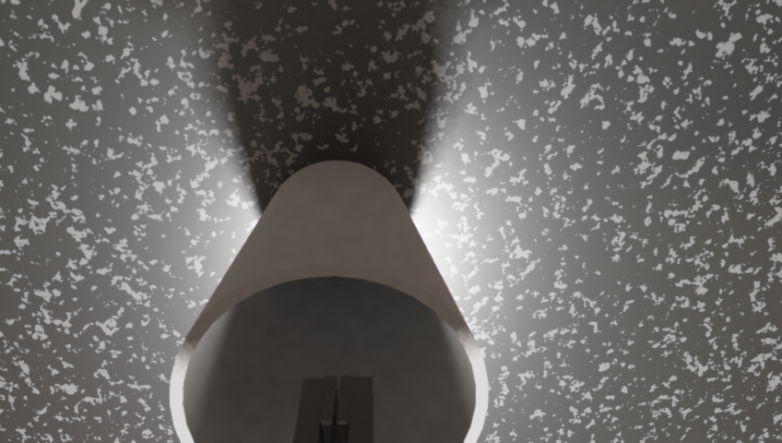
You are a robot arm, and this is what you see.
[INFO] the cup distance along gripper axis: 8.4 cm
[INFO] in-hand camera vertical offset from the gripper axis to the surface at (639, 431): Down 10.2 cm
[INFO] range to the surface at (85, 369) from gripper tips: 16.4 cm
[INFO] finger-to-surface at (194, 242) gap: 12.3 cm
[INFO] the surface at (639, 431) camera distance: 30.5 cm
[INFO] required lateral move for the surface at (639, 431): Right
